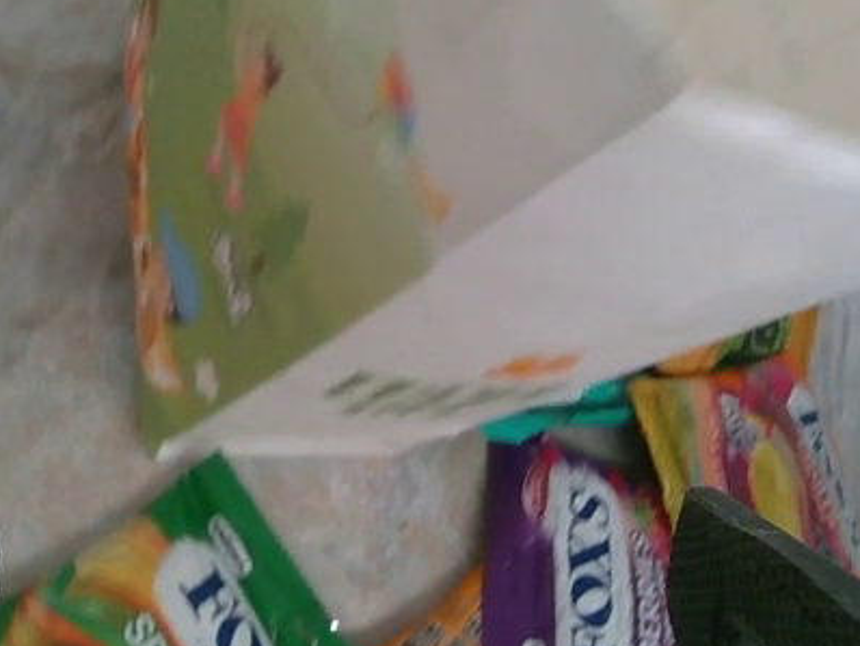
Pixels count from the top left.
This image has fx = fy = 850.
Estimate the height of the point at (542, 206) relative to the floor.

approximately 230 millimetres

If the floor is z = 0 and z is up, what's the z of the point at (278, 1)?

approximately 185 millimetres

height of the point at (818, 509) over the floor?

approximately 41 millimetres

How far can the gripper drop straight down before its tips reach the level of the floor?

approximately 238 millimetres

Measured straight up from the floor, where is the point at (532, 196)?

approximately 232 millimetres

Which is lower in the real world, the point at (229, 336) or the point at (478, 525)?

the point at (478, 525)

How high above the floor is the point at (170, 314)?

approximately 69 millimetres

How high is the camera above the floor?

approximately 329 millimetres

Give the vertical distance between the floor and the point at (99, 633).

approximately 27 millimetres

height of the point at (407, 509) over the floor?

approximately 0 millimetres

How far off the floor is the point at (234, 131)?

approximately 147 millimetres

